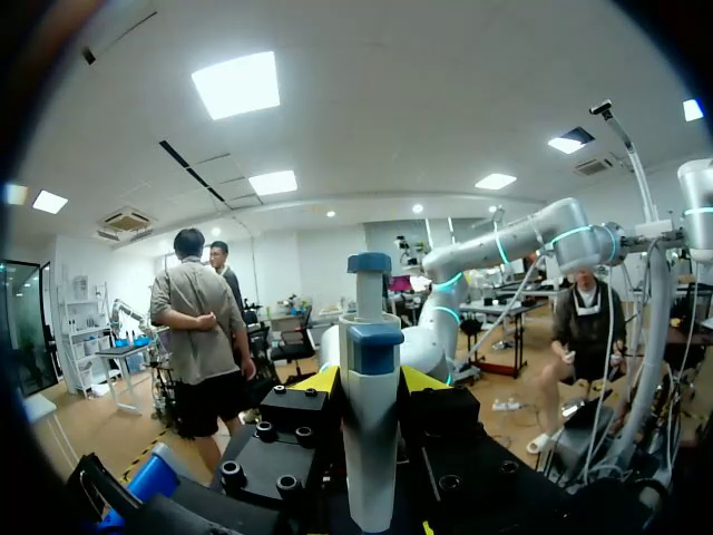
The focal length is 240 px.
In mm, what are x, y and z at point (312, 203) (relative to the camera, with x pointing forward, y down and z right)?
(3695, -1249, -914)

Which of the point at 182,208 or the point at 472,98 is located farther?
the point at 182,208

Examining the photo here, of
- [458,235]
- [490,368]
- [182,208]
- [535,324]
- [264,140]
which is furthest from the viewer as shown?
[458,235]

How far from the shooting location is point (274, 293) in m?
4.916

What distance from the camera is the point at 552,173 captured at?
3023 millimetres

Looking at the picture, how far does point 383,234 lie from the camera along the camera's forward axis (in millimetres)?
5442

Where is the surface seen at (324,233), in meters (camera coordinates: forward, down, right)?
(5.232, -1.031, -0.976)

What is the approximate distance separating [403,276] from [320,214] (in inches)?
96.65

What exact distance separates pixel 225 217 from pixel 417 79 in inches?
138.68

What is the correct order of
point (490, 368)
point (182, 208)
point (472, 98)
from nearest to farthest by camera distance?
point (472, 98)
point (490, 368)
point (182, 208)

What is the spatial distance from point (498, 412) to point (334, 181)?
3.441 meters

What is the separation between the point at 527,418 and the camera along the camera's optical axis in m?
1.241

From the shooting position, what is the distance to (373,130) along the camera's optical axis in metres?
2.104

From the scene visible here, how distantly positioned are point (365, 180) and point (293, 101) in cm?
202.3

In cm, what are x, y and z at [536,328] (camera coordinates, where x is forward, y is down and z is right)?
(319.5, 82.8, 283.7)

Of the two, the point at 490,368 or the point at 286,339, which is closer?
the point at 490,368

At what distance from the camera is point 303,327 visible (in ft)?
8.618

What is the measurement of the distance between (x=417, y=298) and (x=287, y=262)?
293.9cm

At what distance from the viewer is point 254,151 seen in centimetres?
201.7

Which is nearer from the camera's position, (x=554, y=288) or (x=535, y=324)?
(x=554, y=288)

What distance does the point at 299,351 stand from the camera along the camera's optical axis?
2.436 meters

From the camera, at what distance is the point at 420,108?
1.759 m

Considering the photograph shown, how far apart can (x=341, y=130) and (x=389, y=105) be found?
576mm
